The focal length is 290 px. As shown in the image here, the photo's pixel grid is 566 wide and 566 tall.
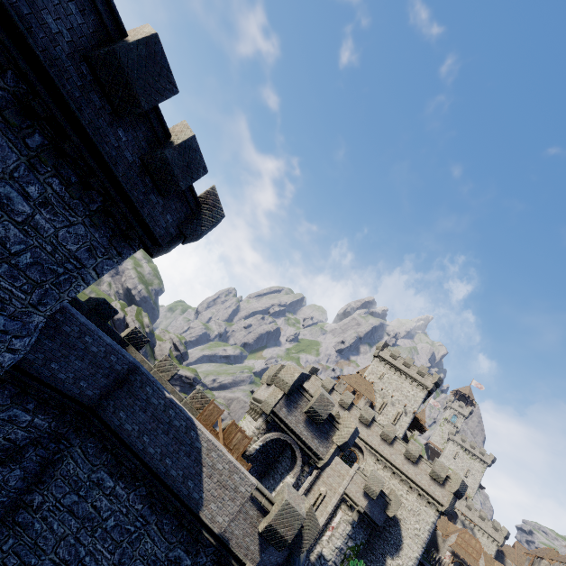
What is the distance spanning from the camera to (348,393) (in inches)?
1484

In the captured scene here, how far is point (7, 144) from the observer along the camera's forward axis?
6.78 metres

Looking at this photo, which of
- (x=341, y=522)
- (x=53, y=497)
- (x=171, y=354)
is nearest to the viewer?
(x=53, y=497)

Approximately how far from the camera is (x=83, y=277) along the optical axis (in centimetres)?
954

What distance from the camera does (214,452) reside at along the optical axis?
1402cm

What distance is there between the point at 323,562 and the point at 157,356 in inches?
2312

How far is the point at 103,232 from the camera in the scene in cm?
935

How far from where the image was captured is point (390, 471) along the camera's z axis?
108ft

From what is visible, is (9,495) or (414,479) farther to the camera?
(414,479)

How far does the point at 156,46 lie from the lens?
7251 mm

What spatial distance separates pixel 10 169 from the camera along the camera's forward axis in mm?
7013

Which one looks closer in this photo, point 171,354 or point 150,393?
point 150,393

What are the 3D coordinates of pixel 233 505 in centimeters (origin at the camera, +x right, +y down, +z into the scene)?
(-233, 1057, 1362)

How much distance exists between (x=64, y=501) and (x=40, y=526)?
43.7 inches

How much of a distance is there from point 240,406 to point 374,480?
55.7 metres

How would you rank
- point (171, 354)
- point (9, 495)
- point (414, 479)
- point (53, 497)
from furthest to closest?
point (171, 354) → point (414, 479) → point (53, 497) → point (9, 495)

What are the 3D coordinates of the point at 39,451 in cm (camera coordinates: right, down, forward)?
(-1050, 725, 1232)

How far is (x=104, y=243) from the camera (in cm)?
957

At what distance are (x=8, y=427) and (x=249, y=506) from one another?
10.9 meters

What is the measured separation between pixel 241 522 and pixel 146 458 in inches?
214

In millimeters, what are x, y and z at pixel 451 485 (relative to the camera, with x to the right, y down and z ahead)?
(18218, 21818, 31013)

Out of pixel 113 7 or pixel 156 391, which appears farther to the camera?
pixel 156 391

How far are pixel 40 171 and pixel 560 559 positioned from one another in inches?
3569
